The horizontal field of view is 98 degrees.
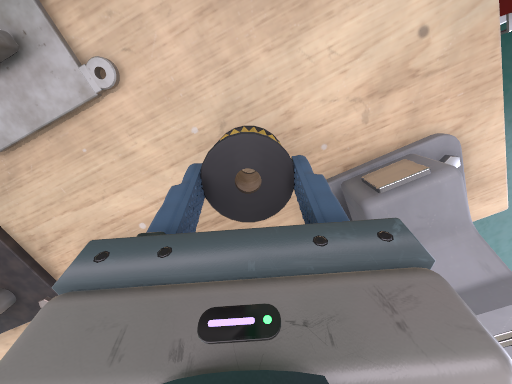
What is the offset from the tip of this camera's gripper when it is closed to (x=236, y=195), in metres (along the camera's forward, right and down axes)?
(-0.012, -0.008, 0.018)

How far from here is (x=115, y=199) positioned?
0.834 ft

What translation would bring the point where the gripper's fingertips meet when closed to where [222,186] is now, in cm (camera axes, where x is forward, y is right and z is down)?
(-1.4, -1.7, 1.1)

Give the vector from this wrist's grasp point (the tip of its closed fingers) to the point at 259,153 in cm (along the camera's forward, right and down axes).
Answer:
(-2.2, 0.8, -0.9)

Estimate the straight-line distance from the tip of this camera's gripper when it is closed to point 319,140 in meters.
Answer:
0.107

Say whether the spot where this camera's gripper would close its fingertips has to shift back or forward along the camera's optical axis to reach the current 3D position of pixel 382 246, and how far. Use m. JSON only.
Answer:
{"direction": "back", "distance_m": 0.096}

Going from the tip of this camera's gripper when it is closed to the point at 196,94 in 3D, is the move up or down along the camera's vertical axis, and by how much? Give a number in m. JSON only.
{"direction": "up", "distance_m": 0.079}

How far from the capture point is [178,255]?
0.231ft

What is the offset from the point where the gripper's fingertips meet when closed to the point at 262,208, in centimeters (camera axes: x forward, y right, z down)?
(-0.8, 1.0, 2.7)

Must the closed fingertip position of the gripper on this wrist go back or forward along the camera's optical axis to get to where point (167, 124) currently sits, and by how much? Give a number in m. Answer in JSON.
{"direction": "forward", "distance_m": 0.061}

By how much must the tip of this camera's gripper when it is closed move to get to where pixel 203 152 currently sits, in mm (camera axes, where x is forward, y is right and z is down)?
(72, -50, -27)

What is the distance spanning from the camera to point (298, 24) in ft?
0.639

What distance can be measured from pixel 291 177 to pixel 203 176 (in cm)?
5.8

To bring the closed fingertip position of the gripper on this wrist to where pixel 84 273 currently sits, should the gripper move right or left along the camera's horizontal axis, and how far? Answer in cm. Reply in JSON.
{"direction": "left", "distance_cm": 4.6}

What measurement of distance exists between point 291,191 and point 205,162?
0.198 feet

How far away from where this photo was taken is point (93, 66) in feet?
0.650

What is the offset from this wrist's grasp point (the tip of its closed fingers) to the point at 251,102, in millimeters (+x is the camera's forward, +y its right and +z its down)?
(55, 1, -73)

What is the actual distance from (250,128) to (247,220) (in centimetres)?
7.5

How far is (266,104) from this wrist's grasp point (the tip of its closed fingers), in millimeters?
92

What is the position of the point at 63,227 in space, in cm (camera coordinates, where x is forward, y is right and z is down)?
(26.7, -23.2, 4.3)
